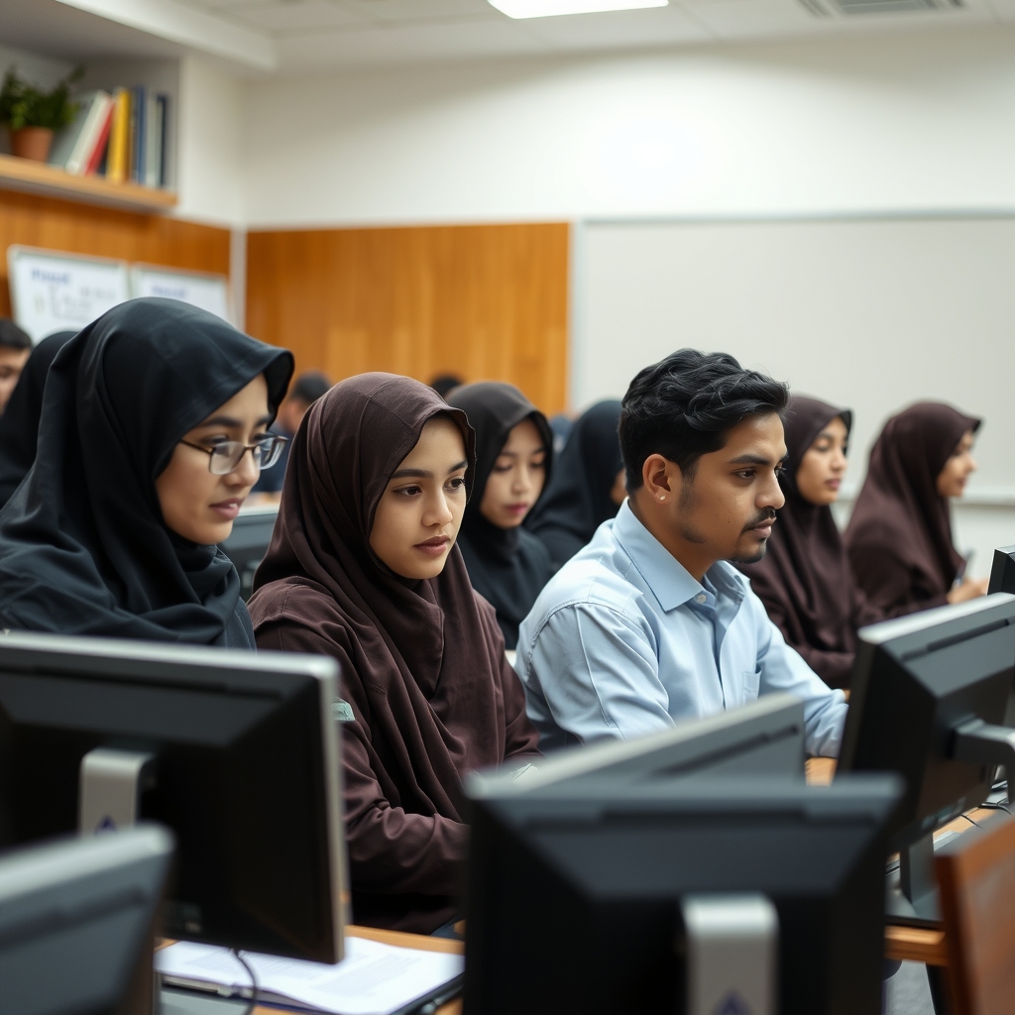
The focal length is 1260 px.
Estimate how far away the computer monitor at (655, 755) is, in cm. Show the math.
Opposite edges: (469, 777), (804, 753)
Actual span ~ 28.5 cm
Span in the image = sqrt((804 - 469)**2 + (777 - 753)**2) = 336 px
Distance = focal length * actual span / span in the image = 1260 * 28.5 / 336 = 106.9 cm
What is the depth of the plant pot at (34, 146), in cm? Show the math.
Opposite edges: (9, 137), (53, 137)
Actual span ~ 20.5 cm
Span in the image = 53 - 9 = 44 px
Distance = focal length * actual span / span in the image = 1260 * 20.5 / 44 = 587.0 cm
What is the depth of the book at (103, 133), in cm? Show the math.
Opposite edges: (113, 100), (84, 173)
Actual span ~ 38.5 cm
Span in the image = sqrt((113 - 84)**2 + (173 - 100)**2) = 79 px
Distance = focal length * actual span / span in the image = 1260 * 38.5 / 79 = 614.1 cm
